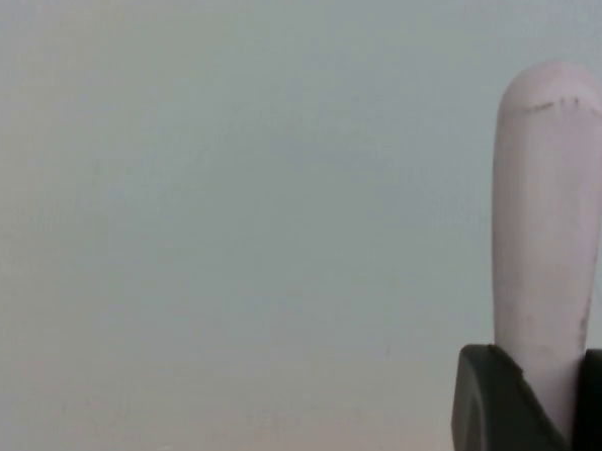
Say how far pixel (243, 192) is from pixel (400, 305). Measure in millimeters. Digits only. 115
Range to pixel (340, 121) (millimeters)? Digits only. 341
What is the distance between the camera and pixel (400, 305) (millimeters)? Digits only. 360
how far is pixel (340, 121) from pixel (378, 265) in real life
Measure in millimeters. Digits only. 85
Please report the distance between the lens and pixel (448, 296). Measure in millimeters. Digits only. 371
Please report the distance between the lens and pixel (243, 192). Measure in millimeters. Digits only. 327
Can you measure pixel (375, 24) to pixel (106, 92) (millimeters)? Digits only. 149
